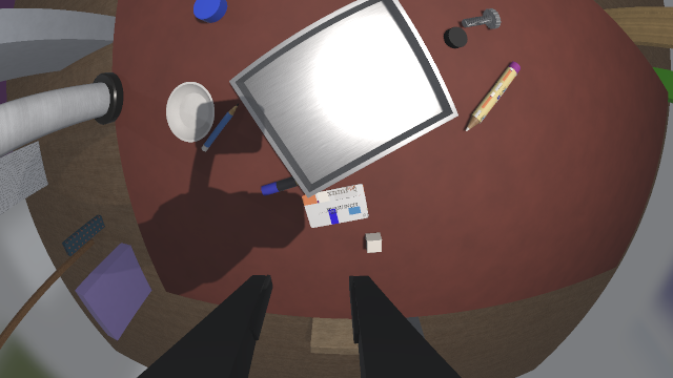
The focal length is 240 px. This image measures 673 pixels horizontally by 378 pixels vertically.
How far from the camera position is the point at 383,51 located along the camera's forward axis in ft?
0.832

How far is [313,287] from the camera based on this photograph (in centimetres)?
40.3

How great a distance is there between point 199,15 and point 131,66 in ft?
0.516

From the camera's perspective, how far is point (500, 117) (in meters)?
0.282

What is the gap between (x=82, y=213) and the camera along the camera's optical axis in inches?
52.46

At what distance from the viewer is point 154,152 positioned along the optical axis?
305 millimetres

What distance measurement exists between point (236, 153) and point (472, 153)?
0.332 metres

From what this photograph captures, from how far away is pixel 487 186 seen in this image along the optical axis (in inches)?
12.79

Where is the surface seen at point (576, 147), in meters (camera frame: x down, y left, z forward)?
(-0.079, -0.457, 0.292)

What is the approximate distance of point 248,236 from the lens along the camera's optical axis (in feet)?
1.186

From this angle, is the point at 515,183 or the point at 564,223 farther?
the point at 564,223

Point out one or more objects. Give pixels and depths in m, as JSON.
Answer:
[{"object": "battery", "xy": [279, 186], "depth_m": 0.312}, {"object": "marker", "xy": [493, 95], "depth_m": 0.256}, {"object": "card", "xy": [335, 206], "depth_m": 0.337}, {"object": "pen", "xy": [219, 128], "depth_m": 0.285}, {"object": "cap", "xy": [455, 37], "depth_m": 0.230}, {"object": "cube", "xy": [373, 243], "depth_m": 0.337}]

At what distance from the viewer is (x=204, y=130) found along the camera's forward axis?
0.284m

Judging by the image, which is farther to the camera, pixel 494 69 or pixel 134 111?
pixel 134 111

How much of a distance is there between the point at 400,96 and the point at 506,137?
0.591ft

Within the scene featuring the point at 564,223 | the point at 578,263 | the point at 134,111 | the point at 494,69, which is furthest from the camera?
the point at 578,263

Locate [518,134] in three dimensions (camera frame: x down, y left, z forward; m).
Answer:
(-0.083, -0.280, 0.291)

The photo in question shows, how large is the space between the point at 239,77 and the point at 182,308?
7.515ft
